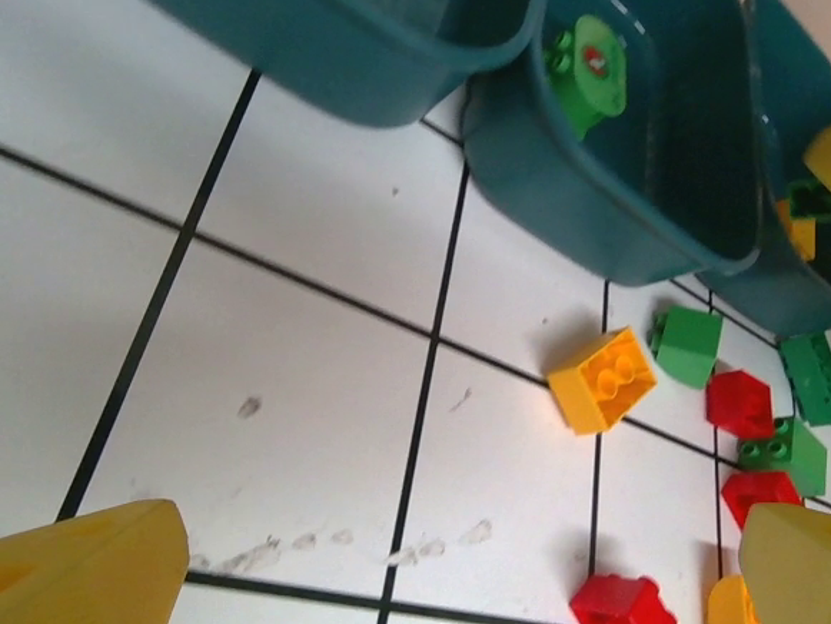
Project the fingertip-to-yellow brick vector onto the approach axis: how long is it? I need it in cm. 14.9 cm
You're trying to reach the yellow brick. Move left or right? right
